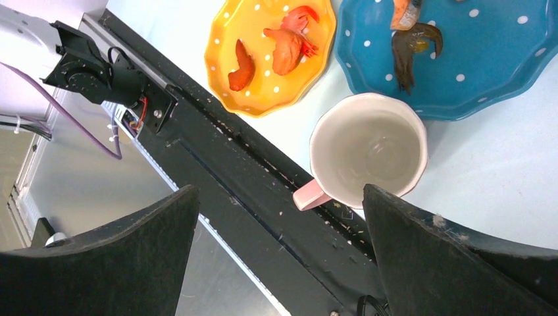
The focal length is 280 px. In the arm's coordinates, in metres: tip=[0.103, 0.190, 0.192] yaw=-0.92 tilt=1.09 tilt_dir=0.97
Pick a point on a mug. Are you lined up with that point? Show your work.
Mug: at (368, 134)
Where the gripper would land if lowered vertically: (330, 191)
Offset right in the image ≈ 0.013 m
Offset up in the image ≈ 0.053 m
Image right, in the arm's axes = (cos(yaw), sin(yaw)) = (cos(-0.92), sin(-0.92)) = (0.606, -0.796)
Image up, in the arm's axes = (-sin(yaw), cos(yaw)) = (0.796, 0.606)
Move = offset right * image right + offset up * image up = 0.013 * (0.606, -0.796) + 0.053 * (0.796, 0.606) = (0.050, 0.022) m
Target = tip + move = (0.103, 0.190) + (0.050, 0.022) = (0.153, 0.212) m
Length of the move = sqrt(0.050^2 + 0.022^2) = 0.055 m
Lined up (within 0.02 m)? 0.055 >= 0.02, so no
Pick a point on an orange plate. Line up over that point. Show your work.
Orange plate: at (245, 16)
Where the gripper would land if lowered vertically: (330, 191)
Offset right in the image ≈ -0.158 m
Offset up in the image ≈ 0.245 m
Image right, in the arm's axes = (cos(yaw), sin(yaw)) = (cos(-0.92), sin(-0.92)) = (0.606, -0.796)
Image up, in the arm's axes = (-sin(yaw), cos(yaw)) = (0.796, 0.606)
Move = offset right * image right + offset up * image up = -0.158 * (0.606, -0.796) + 0.245 * (0.796, 0.606) = (0.099, 0.274) m
Target = tip + move = (0.103, 0.190) + (0.099, 0.274) = (0.202, 0.464) m
Length of the move = sqrt(0.099^2 + 0.274^2) = 0.291 m
Lined up to begin with (within 0.02 m)? 0.291 >= 0.02, so no
